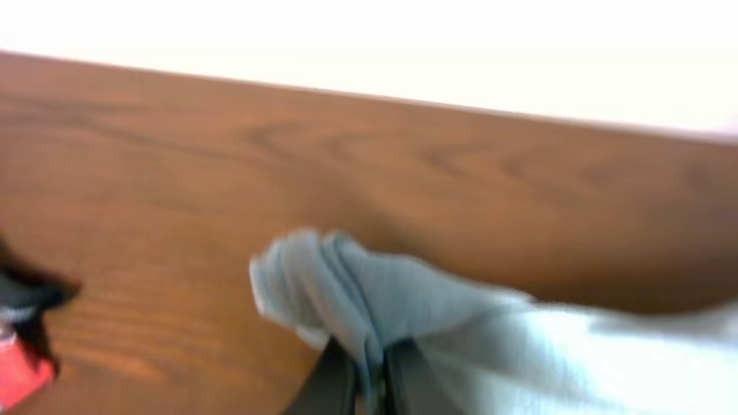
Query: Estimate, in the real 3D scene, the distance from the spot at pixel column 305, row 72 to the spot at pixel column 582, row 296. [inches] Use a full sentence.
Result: The vector from the spot at pixel column 305, row 72 to the spot at pixel column 582, row 296 has a length of 15.1 in.
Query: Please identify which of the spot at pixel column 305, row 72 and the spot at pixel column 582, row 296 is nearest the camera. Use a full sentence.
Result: When the spot at pixel column 305, row 72 and the spot at pixel column 582, row 296 are compared by distance to the camera, the closer is the spot at pixel column 582, row 296.
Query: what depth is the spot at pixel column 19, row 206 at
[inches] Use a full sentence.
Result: The camera is separated from the spot at pixel column 19, row 206 by 12.5 in.
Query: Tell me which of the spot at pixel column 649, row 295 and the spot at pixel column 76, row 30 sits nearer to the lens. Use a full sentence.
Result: Looking at the spot at pixel column 649, row 295 and the spot at pixel column 76, row 30, what sits nearer the lens is the spot at pixel column 649, row 295.
